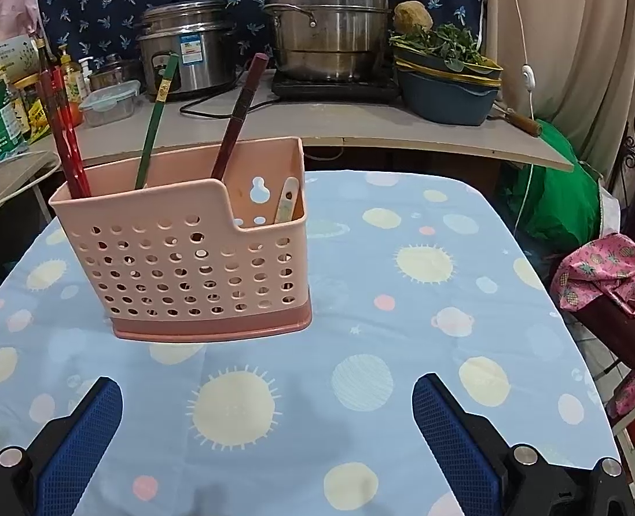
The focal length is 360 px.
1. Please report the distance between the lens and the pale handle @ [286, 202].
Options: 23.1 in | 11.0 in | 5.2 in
11.0 in
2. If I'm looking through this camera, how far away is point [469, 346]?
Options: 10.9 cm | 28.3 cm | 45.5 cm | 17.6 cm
28.3 cm
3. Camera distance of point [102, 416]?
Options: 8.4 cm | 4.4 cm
8.4 cm
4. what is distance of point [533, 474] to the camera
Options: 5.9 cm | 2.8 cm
5.9 cm
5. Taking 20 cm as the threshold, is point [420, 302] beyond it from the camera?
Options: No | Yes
Yes
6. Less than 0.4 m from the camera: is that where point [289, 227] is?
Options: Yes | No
Yes
